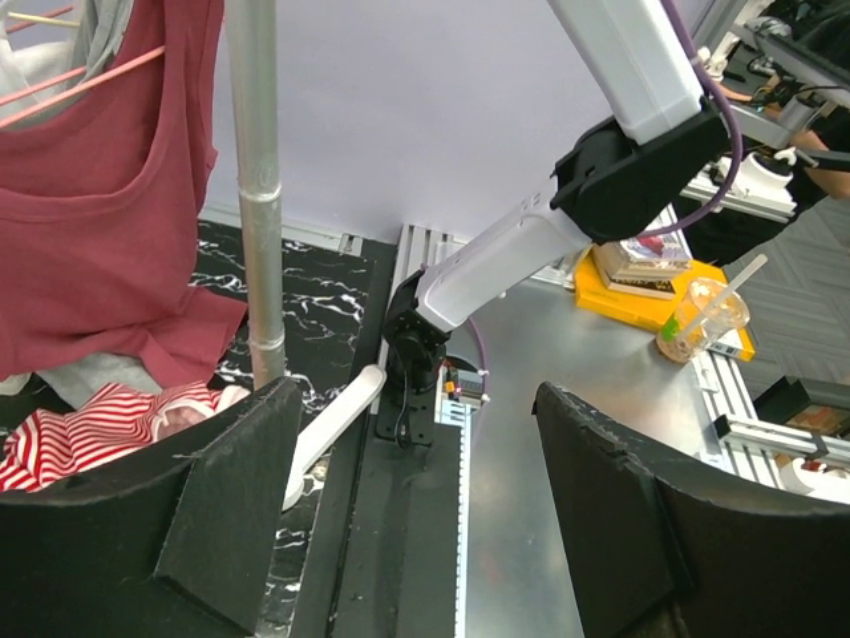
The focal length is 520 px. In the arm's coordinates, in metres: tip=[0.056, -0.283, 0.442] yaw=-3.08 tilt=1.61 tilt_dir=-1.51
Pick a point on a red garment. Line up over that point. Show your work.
Red garment: pixel (104, 180)
Going straight down, the gripper lands: below the image
Gap right in the image ≈ -0.226 m
Gap up in the image ≈ 0.276 m
Image right, in the arm's axes = (cos(yaw), sin(yaw)) = (cos(-3.08), sin(-3.08)) = (-0.998, -0.062)
Image up, in the arm's axes = (-sin(yaw), cos(yaw)) = (0.062, -0.998)
Move = gap right × image right + gap up × image up = -0.226 × (-0.998, -0.062) + 0.276 × (0.062, -0.998) = (0.243, -0.261) m
New position = tip + move = (0.056, -0.283) + (0.243, -0.261) = (0.299, -0.544) m
Length of the move = √(0.243² + (-0.261)²) = 0.357 m
Lined up before moving (within 0.02 m)? 0.357 ≥ 0.02, so no
